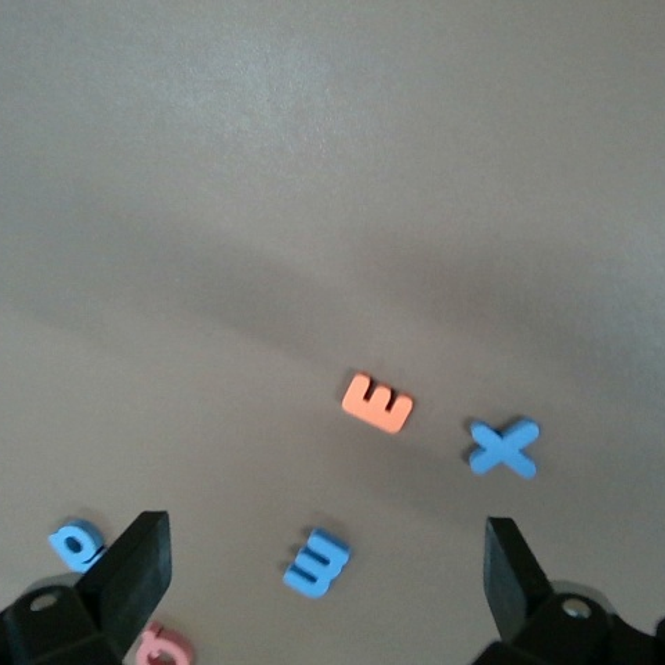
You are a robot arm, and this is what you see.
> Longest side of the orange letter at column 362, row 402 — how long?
1.2 inches
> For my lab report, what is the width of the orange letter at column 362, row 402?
0.8 inches
